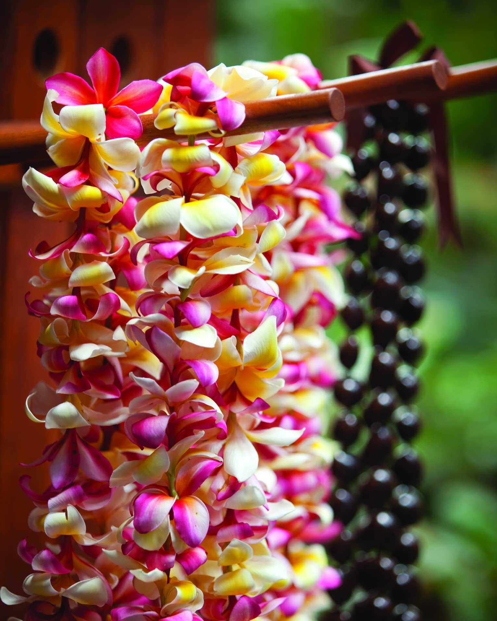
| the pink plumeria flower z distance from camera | 50.4 cm |
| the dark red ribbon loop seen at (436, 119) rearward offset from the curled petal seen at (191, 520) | 21.6 cm |
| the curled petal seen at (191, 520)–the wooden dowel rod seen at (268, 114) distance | 22.1 cm |
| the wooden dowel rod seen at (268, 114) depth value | 49.3 cm |
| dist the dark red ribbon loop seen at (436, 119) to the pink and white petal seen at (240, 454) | 32.7 cm |
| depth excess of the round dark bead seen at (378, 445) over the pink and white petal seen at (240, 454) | 19.2 cm |
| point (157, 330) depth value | 48.2 cm |
